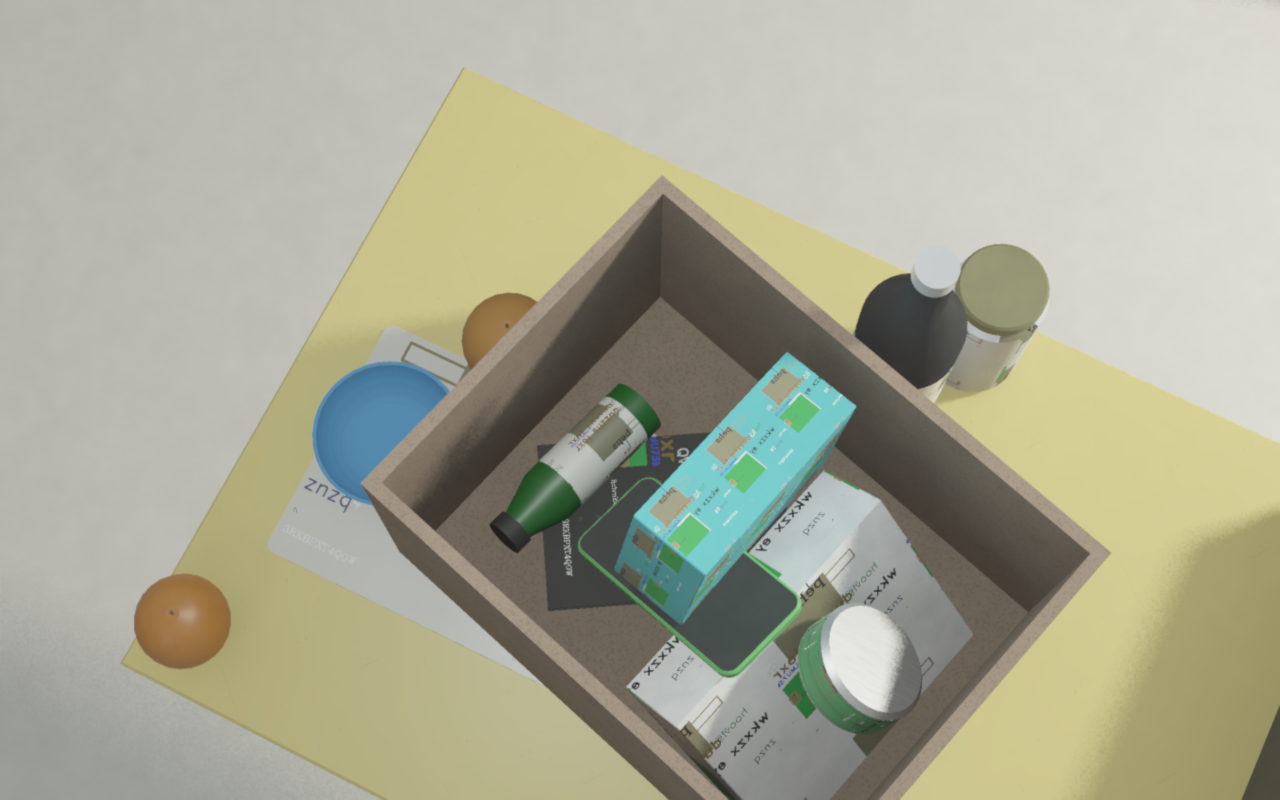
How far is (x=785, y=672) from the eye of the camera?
4.439 feet

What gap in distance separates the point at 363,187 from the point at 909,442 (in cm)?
107.5

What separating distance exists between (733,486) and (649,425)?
0.185m

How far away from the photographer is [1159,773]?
1.472m

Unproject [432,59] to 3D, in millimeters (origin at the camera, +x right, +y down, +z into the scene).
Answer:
(-248, -406, 2339)

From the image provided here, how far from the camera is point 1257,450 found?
5.061ft

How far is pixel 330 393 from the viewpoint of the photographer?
1520 millimetres

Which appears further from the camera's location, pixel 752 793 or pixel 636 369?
pixel 636 369

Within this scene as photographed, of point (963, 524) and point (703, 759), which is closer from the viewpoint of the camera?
point (703, 759)

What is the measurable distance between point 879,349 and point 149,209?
1197 millimetres

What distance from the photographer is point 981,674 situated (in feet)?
4.444

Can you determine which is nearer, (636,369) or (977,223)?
(636,369)

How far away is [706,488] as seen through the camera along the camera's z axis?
127.9cm

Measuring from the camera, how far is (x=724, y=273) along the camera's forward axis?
4.603 feet

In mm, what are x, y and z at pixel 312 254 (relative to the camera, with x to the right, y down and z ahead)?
(-379, -168, 2269)

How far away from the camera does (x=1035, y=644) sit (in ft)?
4.919

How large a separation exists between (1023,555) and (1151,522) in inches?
6.98

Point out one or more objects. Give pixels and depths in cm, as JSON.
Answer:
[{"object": "box", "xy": [769, 700], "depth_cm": 135.3}]
